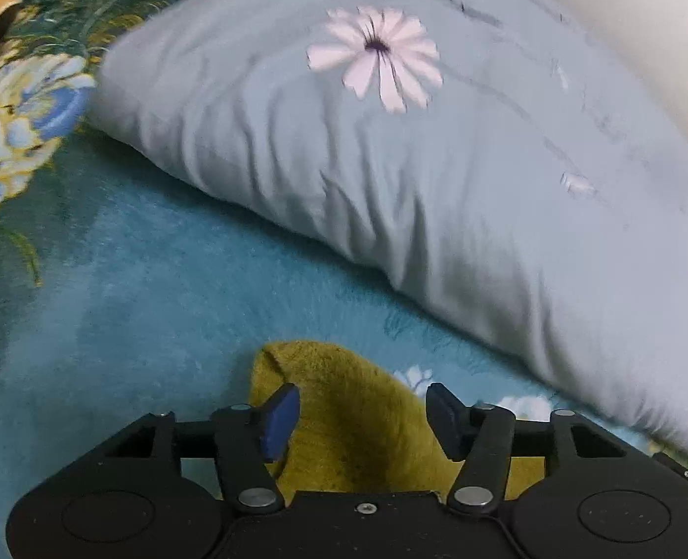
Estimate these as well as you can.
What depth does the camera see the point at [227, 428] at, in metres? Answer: Close to 0.089 m.
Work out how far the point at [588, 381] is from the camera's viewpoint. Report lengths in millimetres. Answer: About 326 mm.
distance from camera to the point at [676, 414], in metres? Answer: Roughly 0.358 m from the viewpoint.
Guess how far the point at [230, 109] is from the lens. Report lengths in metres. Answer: Depth: 0.245 m.
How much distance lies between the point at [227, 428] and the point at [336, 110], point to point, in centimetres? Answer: I get 24.7 cm.
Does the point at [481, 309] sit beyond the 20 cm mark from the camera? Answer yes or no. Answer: Yes
